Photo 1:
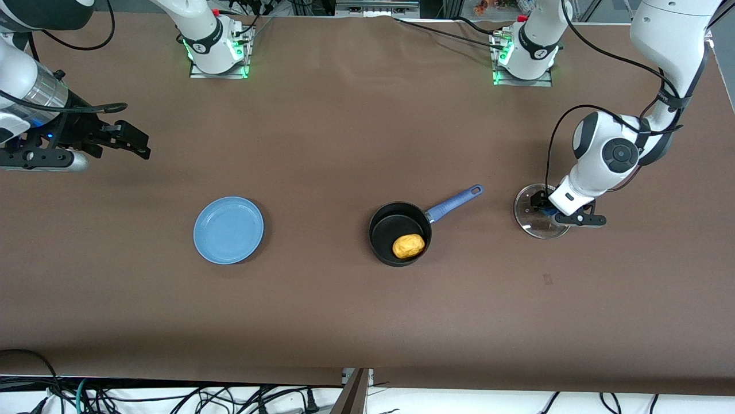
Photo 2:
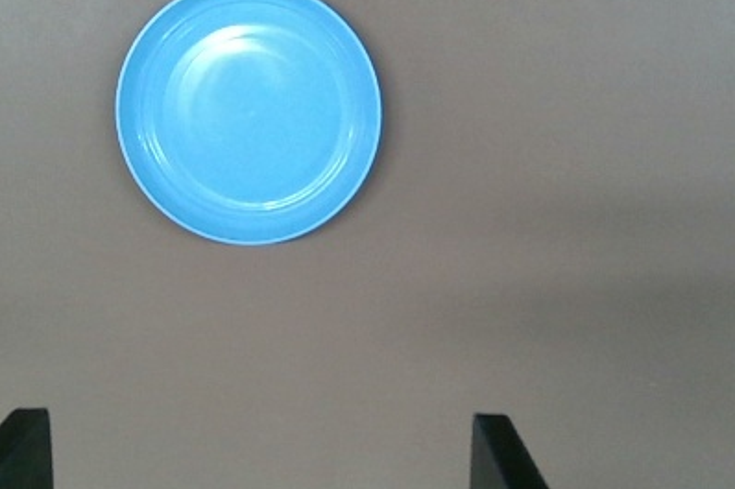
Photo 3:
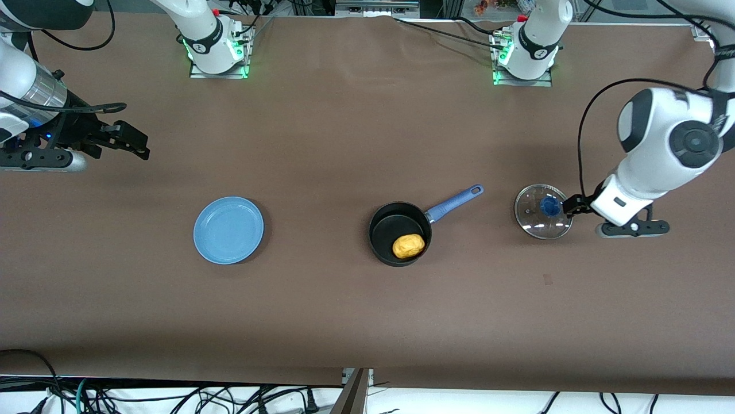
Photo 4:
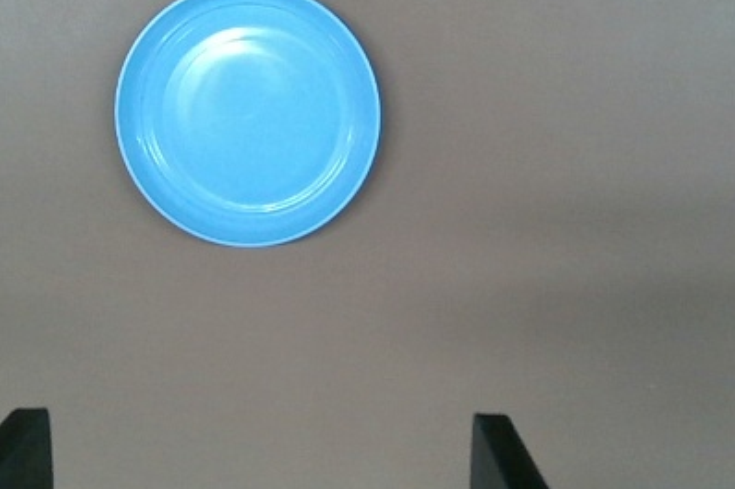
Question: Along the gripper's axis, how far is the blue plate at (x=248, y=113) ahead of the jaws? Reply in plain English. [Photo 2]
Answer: Approximately 39.2 centimeters.

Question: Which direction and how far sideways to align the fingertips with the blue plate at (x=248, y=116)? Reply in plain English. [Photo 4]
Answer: It comes to 3.6 centimeters to the left.

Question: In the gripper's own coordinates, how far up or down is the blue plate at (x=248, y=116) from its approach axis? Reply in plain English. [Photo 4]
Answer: Just 5.3 centimeters up.

